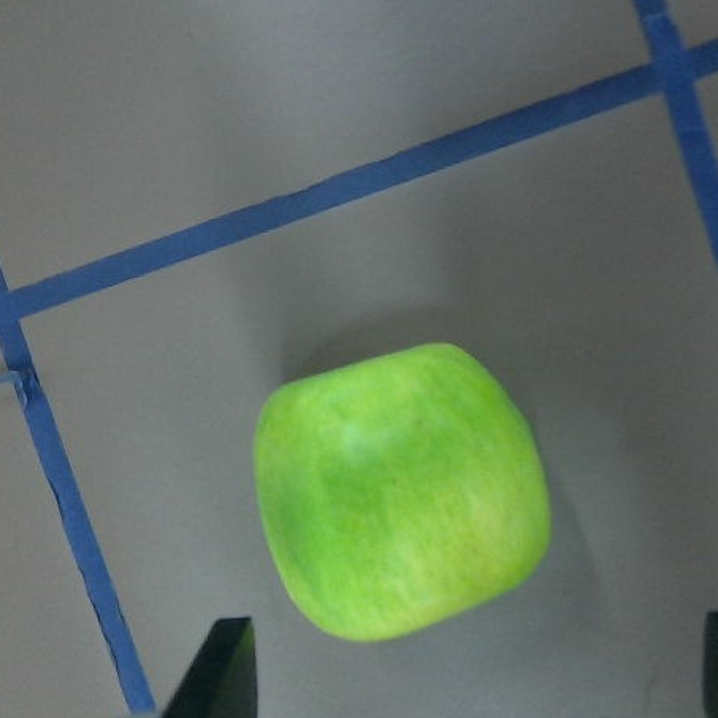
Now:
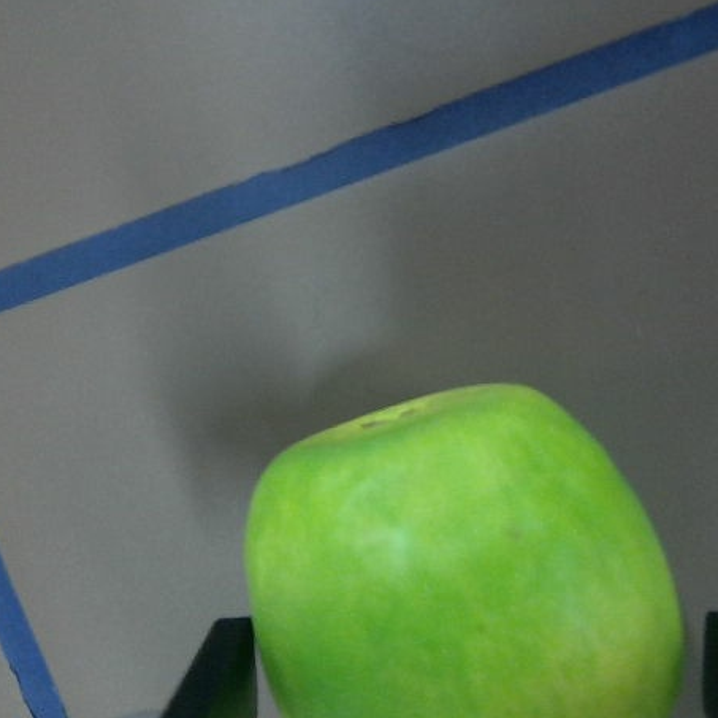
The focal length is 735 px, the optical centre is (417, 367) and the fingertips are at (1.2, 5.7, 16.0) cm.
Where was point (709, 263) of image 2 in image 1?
[598, 264]
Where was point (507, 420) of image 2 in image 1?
[425, 358]
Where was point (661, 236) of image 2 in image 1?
[563, 245]
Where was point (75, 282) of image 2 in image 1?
[145, 272]
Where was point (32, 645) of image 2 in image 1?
[96, 551]
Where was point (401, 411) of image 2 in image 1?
[364, 359]
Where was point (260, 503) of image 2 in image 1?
[264, 412]
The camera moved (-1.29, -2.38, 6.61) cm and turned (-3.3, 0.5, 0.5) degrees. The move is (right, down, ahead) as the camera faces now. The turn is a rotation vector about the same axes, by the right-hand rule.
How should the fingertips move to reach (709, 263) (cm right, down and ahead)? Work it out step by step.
Same point in image 1: (598, 264)
Lens distortion: small
With the camera's turn undone = (598, 264) rotated by (3.3, -0.5, -0.5) degrees = (592, 219)
Disparity in x = 592 - 709 = -117 px
Pixels from centre = 592 - 417 = 175 px
Depth = (focal length * move right - pixels from centre * move ahead) / disparity = (735 * (-1.29) - 175 * 6.61) / (-117) = (-948.15 - 1156.75) / (-117) = -2104.9 / (-117) = 18.0 cm
Right of the camera = (x - centre x) * depth / focal length = (709 - 417) * 18.0 / 735 = 7.2 cm
Down from the camera = (y - centre y) * depth / focal length = (263 - 367) * 18.0 / 735 = -2.5 cm
From the fingertips = (right, down, depth) - fingertips = (7.2, -2.5, 18.0) - (1.2, 5.7, 16.0) = (6.0, -8.2, 2.0) cm
If I closed now, would that point be between the fingertips? no
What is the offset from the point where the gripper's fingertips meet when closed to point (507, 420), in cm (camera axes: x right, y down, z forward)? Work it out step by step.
Same point in image 1: (425, 358)
Lens distortion: small
With the camera's turn undone = (425, 358) rotated by (3.3, -0.5, -0.5) degrees = (418, 316)
Disparity in y = 316 - 420 = -104 px
Pixels from centre = 316 - 367 = -51 px
Depth = (focal length * move down - pixels from centre * move ahead) / disparity = (735 * (-2.38) - (-51) * 6.61) / (-104) = (-1749.3 - (-337.11)) / (-104) = -1412.19 / (-104) = 13.6 cm
Right of the camera = (x - centre x) * depth / focal length = (507 - 417) * 13.6 / 735 = 1.7 cm
Down from the camera = (y - centre y) * depth / focal length = (420 - 367) * 13.6 / 735 = 1.0 cm
From the fingertips = (right, down, depth) - fingertips = (1.7, 1.0, 13.6) - (1.2, 5.7, 16.0) = (0.5, -4.7, -2.4) cm
If I closed now, would that point be between the fingertips? no
